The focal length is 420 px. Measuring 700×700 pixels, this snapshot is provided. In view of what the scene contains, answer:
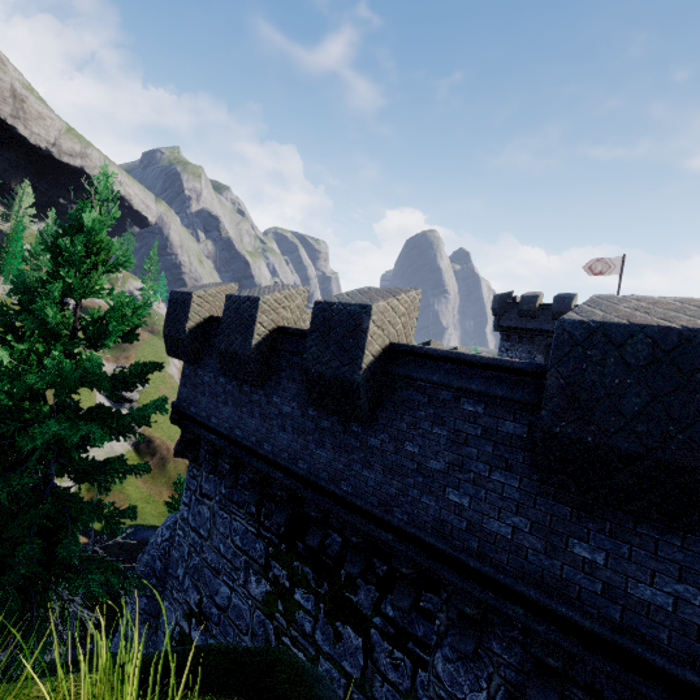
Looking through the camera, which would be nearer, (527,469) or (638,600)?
(638,600)

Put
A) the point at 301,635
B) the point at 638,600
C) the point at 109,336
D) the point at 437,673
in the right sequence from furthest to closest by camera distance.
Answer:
the point at 109,336, the point at 301,635, the point at 437,673, the point at 638,600

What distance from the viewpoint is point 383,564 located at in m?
6.81

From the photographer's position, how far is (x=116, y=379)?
11.0m

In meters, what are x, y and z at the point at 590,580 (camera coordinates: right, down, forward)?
(2.49, 2.39, 4.44)

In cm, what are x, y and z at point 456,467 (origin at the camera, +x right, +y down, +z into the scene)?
(140, 155, 560)

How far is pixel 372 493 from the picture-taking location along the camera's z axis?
6481mm

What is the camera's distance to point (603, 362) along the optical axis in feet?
13.4

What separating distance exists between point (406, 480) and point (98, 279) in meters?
8.35

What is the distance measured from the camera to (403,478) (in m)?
6.13

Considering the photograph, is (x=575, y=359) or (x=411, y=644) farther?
(x=411, y=644)

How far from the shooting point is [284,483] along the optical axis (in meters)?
8.01

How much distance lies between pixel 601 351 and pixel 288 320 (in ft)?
20.1

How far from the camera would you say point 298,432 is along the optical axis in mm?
7808

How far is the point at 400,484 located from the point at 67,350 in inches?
329

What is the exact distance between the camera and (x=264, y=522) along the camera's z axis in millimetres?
8955

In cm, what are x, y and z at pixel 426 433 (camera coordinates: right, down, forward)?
(108, 118, 596)

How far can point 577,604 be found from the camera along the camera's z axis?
14.8 ft

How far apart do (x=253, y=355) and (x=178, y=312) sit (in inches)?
141

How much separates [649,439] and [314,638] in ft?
21.9

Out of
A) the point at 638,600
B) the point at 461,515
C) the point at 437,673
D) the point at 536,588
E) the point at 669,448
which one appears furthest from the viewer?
the point at 437,673

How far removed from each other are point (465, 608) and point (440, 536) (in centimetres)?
87

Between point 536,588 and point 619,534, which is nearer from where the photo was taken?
point 619,534
